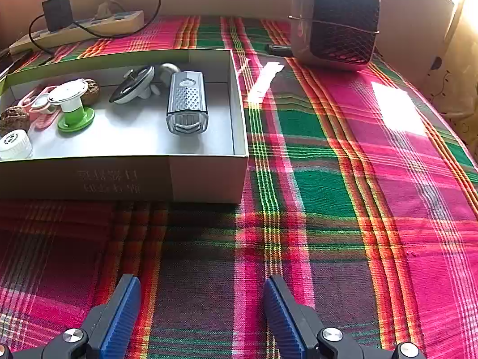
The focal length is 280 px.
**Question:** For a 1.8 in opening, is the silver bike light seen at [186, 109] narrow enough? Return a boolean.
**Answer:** True

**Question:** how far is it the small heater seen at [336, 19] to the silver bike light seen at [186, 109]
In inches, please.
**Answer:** 9 in

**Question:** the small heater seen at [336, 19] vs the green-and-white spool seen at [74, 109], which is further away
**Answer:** The small heater

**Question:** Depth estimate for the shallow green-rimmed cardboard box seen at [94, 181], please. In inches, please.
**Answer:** 6 in

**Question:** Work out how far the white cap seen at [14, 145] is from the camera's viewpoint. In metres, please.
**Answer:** 0.16 m

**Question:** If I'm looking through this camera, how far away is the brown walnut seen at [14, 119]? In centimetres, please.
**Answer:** 18 cm

